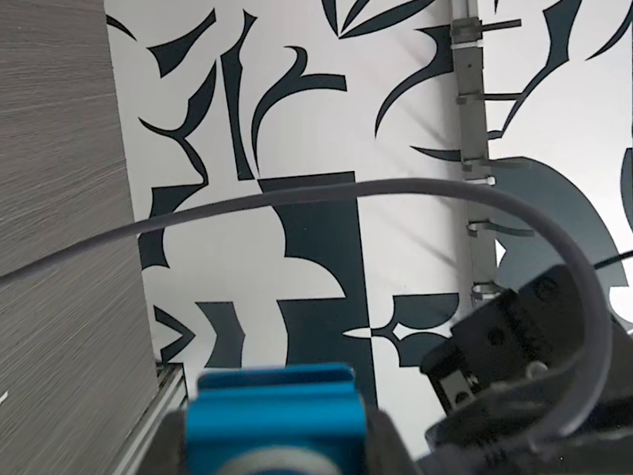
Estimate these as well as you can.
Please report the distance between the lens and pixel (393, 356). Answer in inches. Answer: roughly 31.3 inches
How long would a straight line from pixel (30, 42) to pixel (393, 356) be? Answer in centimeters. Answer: roughly 59.6 centimeters
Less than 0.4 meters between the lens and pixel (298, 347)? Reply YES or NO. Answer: NO
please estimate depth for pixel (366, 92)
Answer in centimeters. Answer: roughly 69.0 centimeters
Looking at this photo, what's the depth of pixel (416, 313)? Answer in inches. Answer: roughly 30.4 inches
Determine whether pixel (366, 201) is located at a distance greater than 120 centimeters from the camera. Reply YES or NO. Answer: NO
